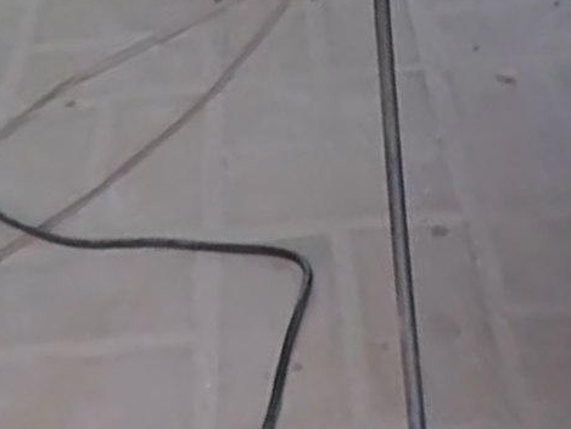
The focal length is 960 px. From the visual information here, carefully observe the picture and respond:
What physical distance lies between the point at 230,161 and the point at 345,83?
14.9 centimetres

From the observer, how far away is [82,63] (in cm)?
97.2

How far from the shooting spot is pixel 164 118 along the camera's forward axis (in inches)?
35.29

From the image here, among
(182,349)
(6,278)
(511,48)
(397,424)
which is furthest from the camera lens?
(511,48)

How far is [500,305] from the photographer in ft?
2.292

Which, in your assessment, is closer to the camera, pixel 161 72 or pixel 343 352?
pixel 343 352

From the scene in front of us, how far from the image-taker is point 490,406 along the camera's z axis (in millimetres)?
628

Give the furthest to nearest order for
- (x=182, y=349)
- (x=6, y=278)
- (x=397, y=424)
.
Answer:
(x=6, y=278), (x=182, y=349), (x=397, y=424)

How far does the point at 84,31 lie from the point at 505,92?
17.15 inches

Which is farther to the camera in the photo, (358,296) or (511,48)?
(511,48)

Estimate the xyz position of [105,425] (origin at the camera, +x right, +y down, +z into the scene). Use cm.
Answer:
(-12.5, 14.6, 66.2)

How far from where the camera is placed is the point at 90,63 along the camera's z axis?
97.2cm

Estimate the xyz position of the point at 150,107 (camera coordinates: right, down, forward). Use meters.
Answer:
(-0.128, -0.100, 0.919)

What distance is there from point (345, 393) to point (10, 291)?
28.8 cm

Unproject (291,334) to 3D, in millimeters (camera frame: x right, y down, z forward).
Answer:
(4, 85, 681)

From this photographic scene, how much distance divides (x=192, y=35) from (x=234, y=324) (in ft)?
1.314

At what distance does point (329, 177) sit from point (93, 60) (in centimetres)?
30.5

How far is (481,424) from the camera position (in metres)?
0.618

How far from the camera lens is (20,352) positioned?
71.1cm

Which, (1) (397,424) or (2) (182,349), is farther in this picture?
(2) (182,349)

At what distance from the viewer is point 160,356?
0.699 m

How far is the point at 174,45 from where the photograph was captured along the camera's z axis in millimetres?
993

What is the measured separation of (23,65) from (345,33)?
1.085ft
